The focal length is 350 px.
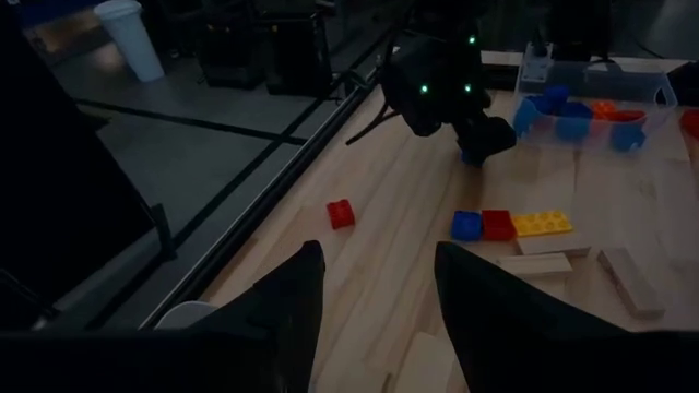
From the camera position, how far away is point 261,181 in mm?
1943

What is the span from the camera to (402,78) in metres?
0.39

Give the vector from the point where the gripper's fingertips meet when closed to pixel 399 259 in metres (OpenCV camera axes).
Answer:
(0.047, 0.053, 0.319)

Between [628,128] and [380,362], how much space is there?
471mm

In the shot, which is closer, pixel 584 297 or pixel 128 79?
pixel 584 297

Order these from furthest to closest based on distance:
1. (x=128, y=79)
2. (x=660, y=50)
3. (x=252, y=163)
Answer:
1. (x=128, y=79)
2. (x=660, y=50)
3. (x=252, y=163)

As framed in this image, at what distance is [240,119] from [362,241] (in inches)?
89.61

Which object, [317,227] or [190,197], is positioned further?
[190,197]

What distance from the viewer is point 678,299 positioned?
350 mm

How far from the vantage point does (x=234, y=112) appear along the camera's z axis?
101.50 inches

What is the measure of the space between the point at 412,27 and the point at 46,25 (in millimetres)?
4524

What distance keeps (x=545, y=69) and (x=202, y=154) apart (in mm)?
2028

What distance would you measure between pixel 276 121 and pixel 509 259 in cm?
220.9

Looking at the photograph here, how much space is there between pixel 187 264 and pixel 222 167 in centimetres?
70.7

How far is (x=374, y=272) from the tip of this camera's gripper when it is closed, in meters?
0.32

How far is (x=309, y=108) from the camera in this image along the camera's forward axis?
247.9cm

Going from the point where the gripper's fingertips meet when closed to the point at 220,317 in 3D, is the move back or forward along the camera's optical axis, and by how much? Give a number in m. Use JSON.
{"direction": "back", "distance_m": 0.048}

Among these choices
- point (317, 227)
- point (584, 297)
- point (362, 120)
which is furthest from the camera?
point (362, 120)

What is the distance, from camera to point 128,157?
2.31 m

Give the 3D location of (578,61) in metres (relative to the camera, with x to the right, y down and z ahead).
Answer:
(0.397, -0.242, 0.613)

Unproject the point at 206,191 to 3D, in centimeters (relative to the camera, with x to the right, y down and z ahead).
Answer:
(-79.6, -4.4, 193.9)

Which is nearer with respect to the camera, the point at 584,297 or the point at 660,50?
the point at 584,297

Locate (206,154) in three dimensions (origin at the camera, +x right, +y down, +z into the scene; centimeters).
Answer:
(-90.9, -28.3, 221.1)

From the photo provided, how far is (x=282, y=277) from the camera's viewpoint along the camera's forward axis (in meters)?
0.08

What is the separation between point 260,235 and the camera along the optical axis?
48.6 cm

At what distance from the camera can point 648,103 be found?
0.59 metres

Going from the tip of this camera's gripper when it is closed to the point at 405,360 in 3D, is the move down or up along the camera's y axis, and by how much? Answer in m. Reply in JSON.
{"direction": "down", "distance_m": 0.137}
